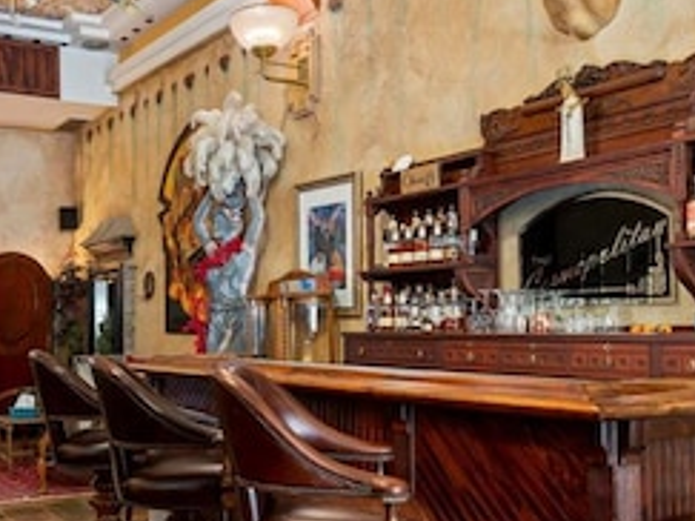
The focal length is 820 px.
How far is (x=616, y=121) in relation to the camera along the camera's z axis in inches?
178

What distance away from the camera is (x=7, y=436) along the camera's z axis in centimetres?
685

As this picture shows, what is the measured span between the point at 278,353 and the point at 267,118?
80.9 inches

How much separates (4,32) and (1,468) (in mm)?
4757

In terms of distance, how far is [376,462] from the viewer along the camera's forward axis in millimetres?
2372

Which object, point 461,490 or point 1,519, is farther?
point 1,519

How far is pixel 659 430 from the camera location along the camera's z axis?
248 centimetres

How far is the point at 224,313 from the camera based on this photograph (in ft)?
22.2

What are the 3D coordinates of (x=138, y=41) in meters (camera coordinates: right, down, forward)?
(-2.31, -2.41, 8.92)

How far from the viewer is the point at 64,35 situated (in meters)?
8.99

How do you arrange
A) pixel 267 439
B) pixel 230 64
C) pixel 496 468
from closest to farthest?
pixel 267 439
pixel 496 468
pixel 230 64

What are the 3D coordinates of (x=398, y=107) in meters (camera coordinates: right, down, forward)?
(0.29, -1.01, 5.80)

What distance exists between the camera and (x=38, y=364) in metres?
3.54

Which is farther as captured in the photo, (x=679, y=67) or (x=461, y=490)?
(x=679, y=67)

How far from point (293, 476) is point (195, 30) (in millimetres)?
6559

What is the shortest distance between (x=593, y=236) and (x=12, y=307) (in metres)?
7.60

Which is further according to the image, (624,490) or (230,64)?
(230,64)

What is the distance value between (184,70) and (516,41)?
13.7ft

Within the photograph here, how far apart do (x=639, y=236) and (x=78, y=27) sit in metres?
6.50

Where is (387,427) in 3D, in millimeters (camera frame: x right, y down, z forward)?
(125, 601, 2992)

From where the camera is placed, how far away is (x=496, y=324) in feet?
16.0

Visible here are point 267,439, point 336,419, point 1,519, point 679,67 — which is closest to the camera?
point 267,439

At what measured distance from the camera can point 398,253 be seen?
5.47m
